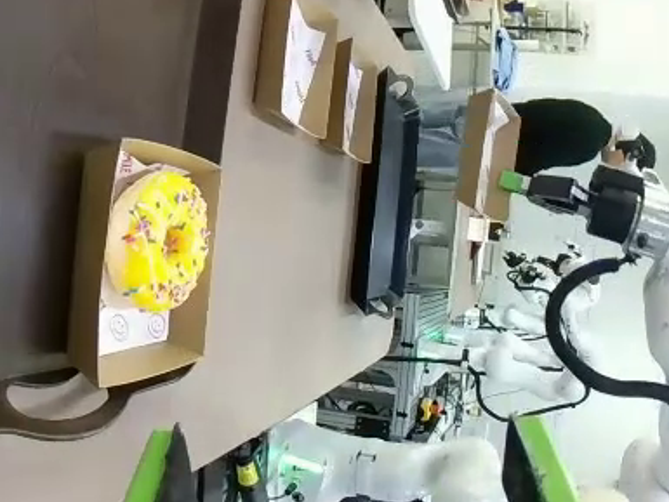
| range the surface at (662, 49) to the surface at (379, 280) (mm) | 4348 |
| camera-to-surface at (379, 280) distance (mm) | 1063 |
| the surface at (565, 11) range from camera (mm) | 4530 |
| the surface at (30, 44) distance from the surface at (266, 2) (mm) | 319 |
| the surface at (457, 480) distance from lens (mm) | 1009 |
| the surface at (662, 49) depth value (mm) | 4256 |
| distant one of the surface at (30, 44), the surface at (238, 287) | surface at (238, 287) |
